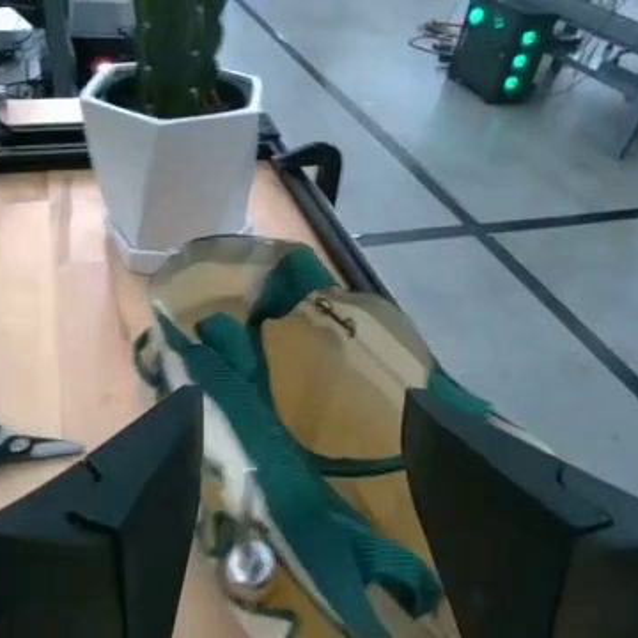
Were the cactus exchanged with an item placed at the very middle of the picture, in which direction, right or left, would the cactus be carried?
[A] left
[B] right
B
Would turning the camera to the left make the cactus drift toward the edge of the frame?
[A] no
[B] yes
A
